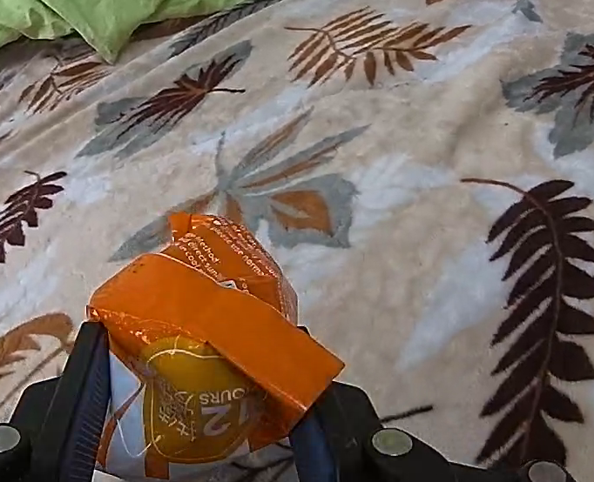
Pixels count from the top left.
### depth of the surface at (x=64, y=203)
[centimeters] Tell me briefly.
39 cm, roughly.

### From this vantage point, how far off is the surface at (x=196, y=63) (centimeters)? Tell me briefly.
Approximately 50 cm.

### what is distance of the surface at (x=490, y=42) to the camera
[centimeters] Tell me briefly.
37 cm.

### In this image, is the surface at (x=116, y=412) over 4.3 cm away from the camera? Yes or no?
Yes.

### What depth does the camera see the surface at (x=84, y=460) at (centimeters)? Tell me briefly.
8 cm.

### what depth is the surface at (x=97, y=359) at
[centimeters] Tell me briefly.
10 cm, roughly.

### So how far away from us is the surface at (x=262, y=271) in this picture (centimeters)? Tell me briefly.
About 13 cm from the camera.

